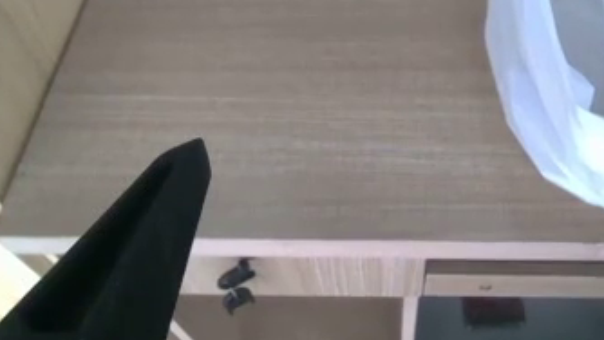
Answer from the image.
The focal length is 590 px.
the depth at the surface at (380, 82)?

In camera coordinates, the surface at (380, 82) has a depth of 49.8 centimetres.

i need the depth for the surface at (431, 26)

The surface at (431, 26) sits 52.9 centimetres from the camera.

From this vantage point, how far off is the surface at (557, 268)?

The range from the camera to the surface at (557, 268) is 46.8 centimetres.

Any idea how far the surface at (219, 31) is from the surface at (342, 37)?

The vector from the surface at (219, 31) to the surface at (342, 37) has a length of 11.1 centimetres.

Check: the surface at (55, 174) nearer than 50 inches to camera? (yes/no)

yes

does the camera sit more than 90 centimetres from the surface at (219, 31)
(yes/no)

no

